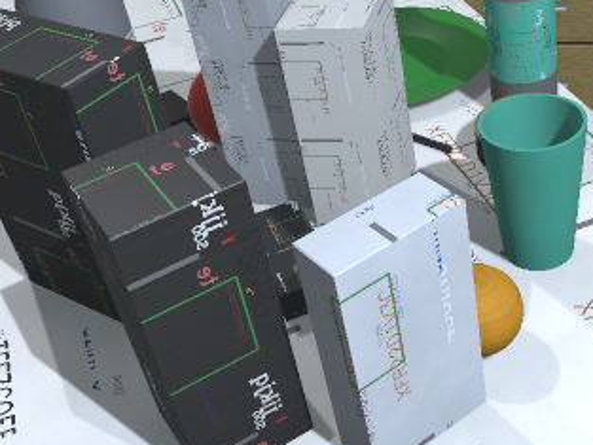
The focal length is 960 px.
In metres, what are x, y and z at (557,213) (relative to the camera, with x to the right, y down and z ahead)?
(0.178, -0.006, 0.641)

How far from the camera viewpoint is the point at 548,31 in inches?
31.04

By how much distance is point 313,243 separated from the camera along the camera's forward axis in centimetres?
49.4

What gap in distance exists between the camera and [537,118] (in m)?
0.666

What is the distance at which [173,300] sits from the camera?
1.661 ft

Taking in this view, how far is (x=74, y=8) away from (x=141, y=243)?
0.985 feet

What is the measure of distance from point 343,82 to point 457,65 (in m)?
0.274

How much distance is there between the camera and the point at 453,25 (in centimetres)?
98.2

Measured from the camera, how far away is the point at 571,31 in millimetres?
1770

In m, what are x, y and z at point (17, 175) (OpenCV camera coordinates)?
(-0.187, -0.032, 0.685)

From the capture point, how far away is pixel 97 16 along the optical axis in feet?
2.392

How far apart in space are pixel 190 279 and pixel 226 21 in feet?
0.876

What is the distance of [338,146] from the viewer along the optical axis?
715mm

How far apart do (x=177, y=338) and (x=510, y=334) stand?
0.694 feet
